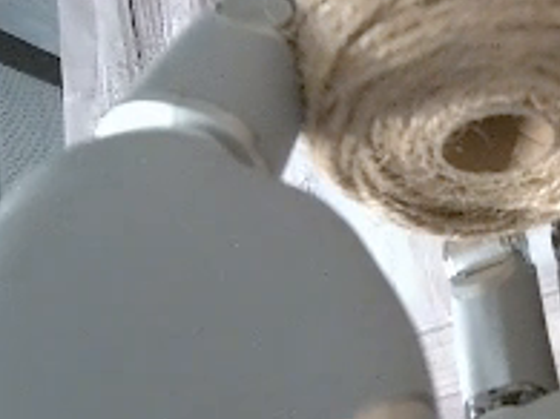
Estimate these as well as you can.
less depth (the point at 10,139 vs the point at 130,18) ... The point at 130,18
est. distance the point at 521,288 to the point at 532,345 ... 1.1cm
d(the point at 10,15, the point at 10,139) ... 25.5cm
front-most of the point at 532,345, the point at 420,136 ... The point at 420,136
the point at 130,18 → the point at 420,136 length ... 69.2cm
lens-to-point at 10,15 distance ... 165.1cm
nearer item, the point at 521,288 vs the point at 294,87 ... The point at 294,87
